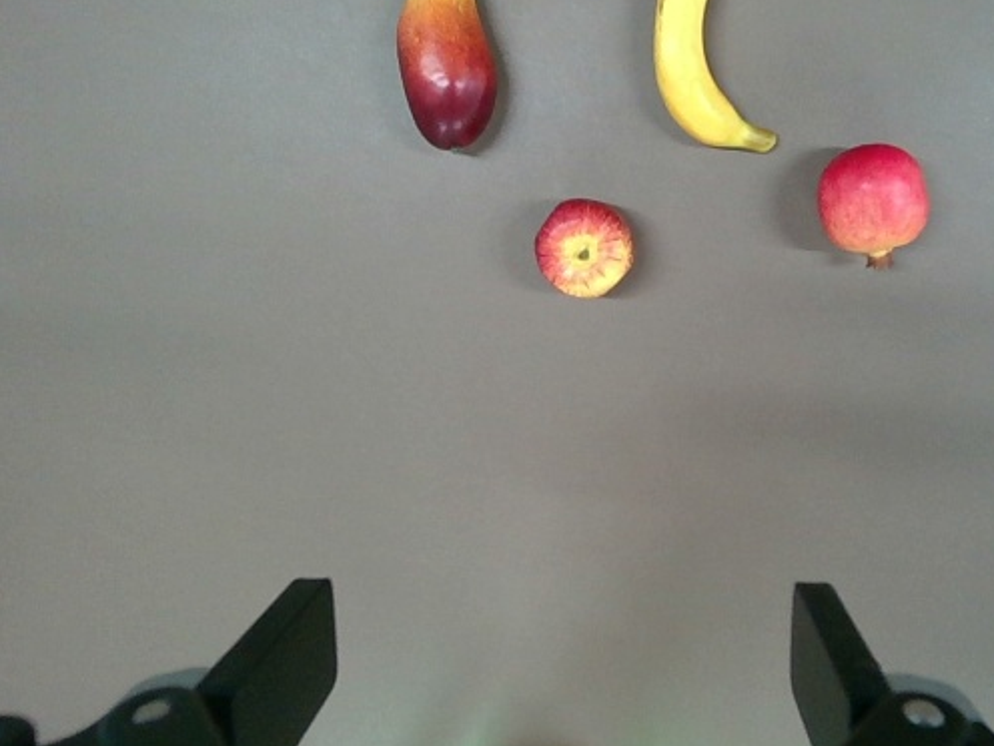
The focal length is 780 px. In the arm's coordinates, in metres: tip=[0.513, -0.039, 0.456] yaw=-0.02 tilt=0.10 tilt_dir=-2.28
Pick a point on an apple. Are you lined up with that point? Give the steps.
Apple: pixel (584, 247)
Spot straight below the gripper: (636, 310)
Gap right in the image ≈ -0.034 m
Gap up in the image ≈ 0.054 m
Image right, in the arm's axes = (cos(yaw), sin(yaw)) = (cos(-0.02), sin(-0.02)) = (1.000, -0.020)
Image up, in the arm's axes = (-sin(yaw), cos(yaw)) = (0.020, 1.000)
Move = gap right * image right + gap up * image up = -0.034 * (1.000, -0.020) + 0.054 * (0.020, 1.000) = (-0.033, 0.055) m
New position = tip + move = (0.513, -0.039) + (-0.033, 0.055) = (0.480, 0.016) m
Length of the move = sqrt((-0.033)^2 + 0.055^2) = 0.064 m
Lined up (within 0.02 m)? 0.064 >= 0.02, so no
